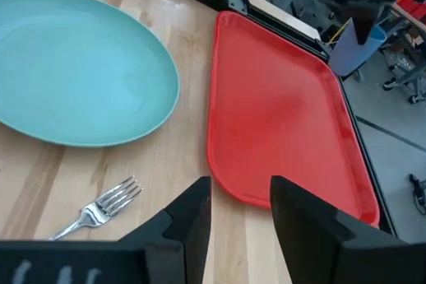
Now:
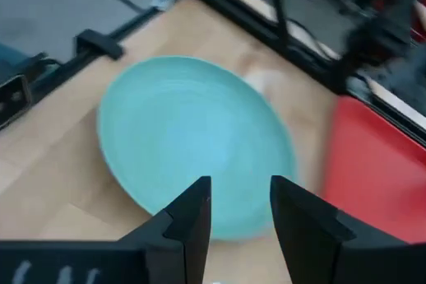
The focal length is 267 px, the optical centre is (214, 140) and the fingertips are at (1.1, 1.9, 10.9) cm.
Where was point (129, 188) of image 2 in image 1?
[13, 124]
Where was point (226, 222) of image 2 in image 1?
[124, 128]
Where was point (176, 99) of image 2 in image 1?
[46, 34]
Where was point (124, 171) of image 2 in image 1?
[4, 110]
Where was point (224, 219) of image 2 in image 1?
[121, 126]
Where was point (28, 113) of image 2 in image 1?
out of view
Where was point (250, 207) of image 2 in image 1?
[142, 111]
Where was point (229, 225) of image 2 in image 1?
[127, 130]
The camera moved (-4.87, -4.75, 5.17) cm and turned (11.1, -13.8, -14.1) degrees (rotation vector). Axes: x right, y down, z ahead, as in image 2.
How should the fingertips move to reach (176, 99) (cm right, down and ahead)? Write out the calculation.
In image 1: (46, 34)
Lens distortion: small, but the parallax is too slight for a reliable depth
Estimated depth ≈ 34.4 cm
Right of the camera = (x - centre x) × depth / focal length = (176 - 214) × 34.4 / 267 = -4.9 cm
Down from the camera = (y - centre y) × depth / focal length = (99 - 140) × 34.4 / 267 = -5.3 cm
From the fingertips = (right, down, depth) - fingertips = (-4.9, -5.3, 34.4) - (1.1, 1.9, 10.9) = (-6.0, -7.2, 23.5) cm
Between the fingers? no
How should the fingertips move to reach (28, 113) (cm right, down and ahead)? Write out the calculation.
In image 1: out of view, so can't triangulate
Estimated depth ≈ 26.2 cm
Right of the camera ≈ -18.5 cm
Down from the camera ≈ -2.8 cm
From the fingertips = (right, down, depth) - fingertips = (-18.5, -2.8, 26.2) - (1.1, 1.9, 10.9) = (-19.6, -4.7, 15.3) cm
Between the fingers? no
